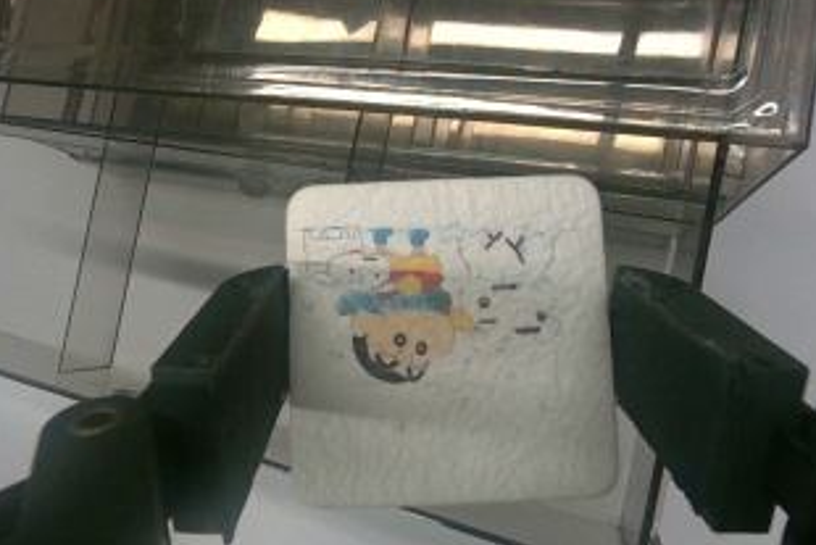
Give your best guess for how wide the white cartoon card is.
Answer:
4.8cm
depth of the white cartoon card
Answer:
8.5cm
